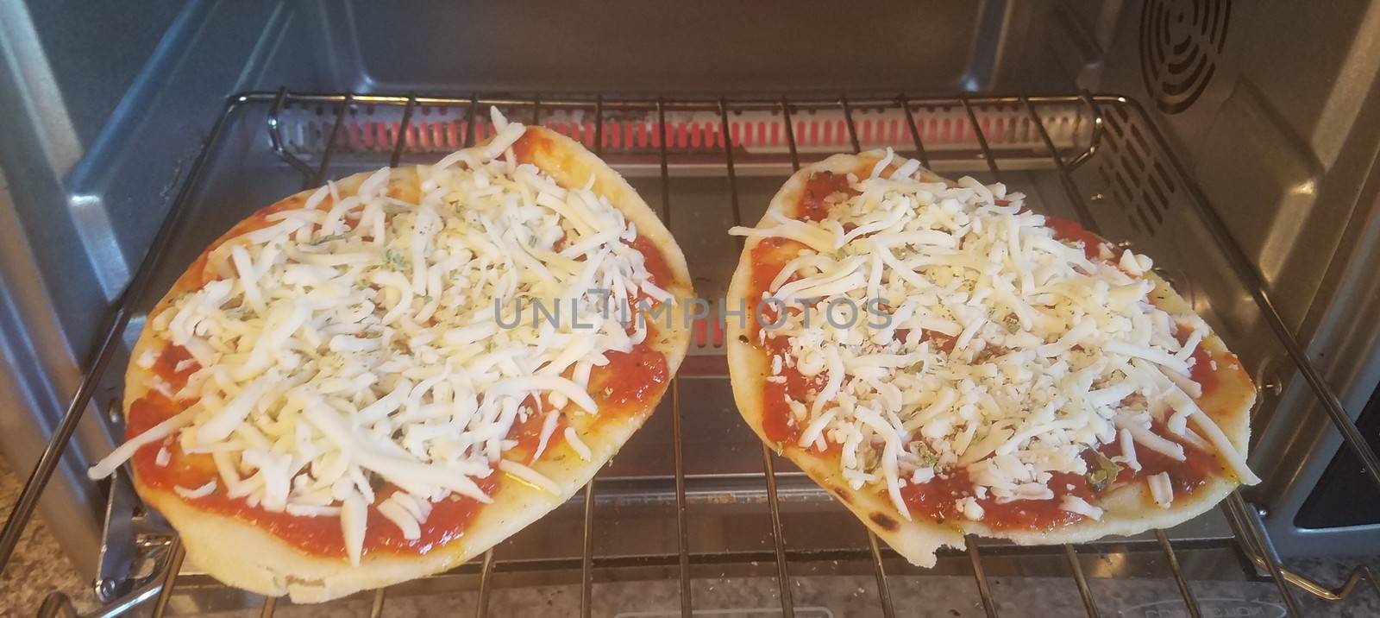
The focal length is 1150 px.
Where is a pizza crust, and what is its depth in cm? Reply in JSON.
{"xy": [514, 495], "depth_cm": 31.9}
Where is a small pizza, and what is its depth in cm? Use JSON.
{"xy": [402, 364], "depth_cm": 32.7}
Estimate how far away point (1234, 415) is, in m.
0.340
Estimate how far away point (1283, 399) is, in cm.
34.9
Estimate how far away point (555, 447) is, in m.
0.333
